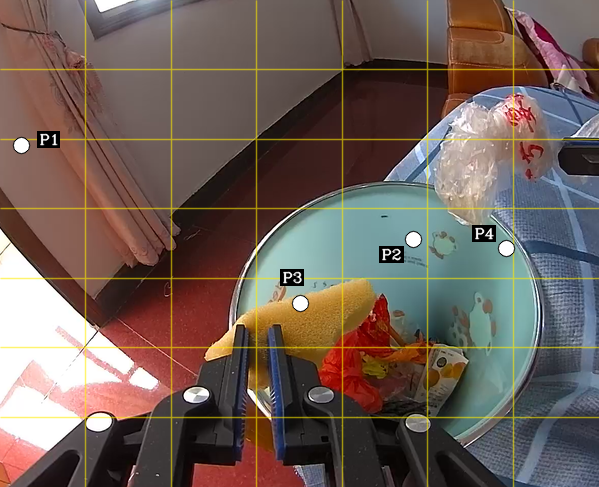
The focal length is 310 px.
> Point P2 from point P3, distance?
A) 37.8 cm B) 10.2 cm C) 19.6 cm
C) 19.6 cm
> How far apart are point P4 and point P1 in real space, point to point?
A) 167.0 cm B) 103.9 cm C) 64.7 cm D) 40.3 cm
B) 103.9 cm
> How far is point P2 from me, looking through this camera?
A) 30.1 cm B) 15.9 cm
A) 30.1 cm
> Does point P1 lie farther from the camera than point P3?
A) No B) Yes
B) Yes
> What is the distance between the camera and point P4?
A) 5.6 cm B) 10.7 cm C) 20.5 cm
C) 20.5 cm
